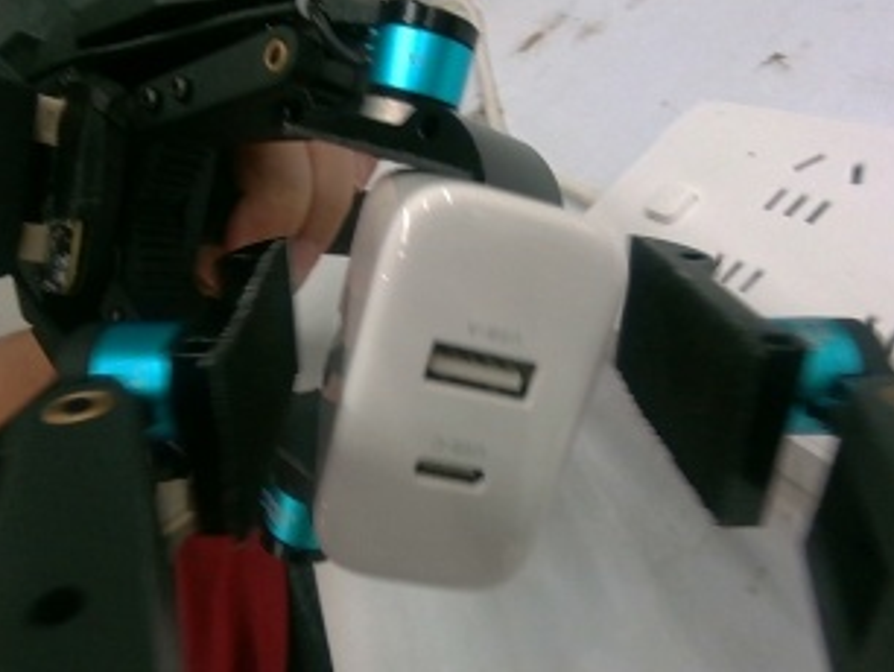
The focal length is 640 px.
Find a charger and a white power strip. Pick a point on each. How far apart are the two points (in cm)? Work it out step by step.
Charger: at (483, 284), depth: about 8.7 cm
White power strip: at (857, 220), depth: about 15.5 cm
Difference across the image: about 10.2 cm
Depth difference = 15.5 - 8.7 = 6.8 cm
Total distance = sqrt(difference across the image^2 + depth difference^2) = sqrt(10.2^2 + 6.8^2) = 12.3 cm
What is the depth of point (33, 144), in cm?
13.2
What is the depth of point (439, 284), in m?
0.087
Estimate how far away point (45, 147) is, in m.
0.133
